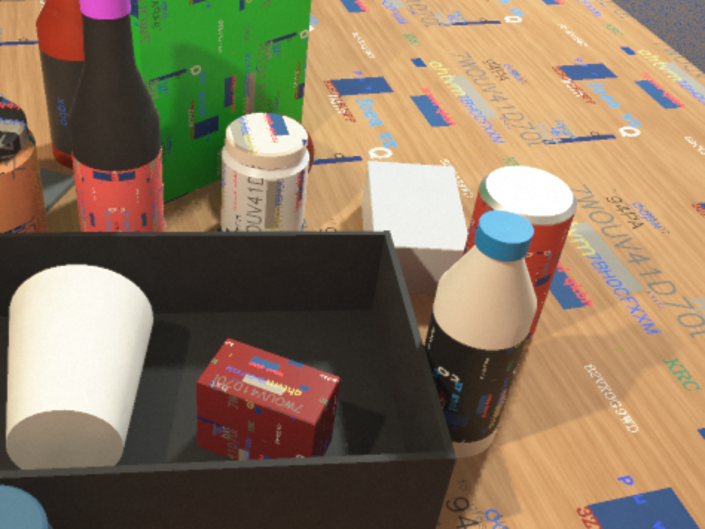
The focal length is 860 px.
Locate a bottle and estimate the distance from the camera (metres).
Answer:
(481, 329), 0.488 metres

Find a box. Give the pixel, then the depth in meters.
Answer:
[264, 406], 0.493 meters

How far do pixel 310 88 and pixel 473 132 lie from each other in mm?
181

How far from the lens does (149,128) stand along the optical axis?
564 mm

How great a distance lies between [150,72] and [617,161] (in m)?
0.473

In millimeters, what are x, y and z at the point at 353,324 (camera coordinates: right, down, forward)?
(1, 45, 641)

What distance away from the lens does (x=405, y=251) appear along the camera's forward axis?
65.2 centimetres

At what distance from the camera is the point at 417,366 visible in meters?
0.526

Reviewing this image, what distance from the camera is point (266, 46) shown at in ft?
2.390

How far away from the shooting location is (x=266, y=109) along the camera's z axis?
769mm

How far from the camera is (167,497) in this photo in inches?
17.73

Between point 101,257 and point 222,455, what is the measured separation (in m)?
0.162

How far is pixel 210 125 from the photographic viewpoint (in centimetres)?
72.7

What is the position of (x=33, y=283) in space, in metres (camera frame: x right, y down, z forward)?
(-0.194, 0.011, 0.520)

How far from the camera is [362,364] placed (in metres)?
0.610

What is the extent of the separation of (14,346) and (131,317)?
0.228 feet
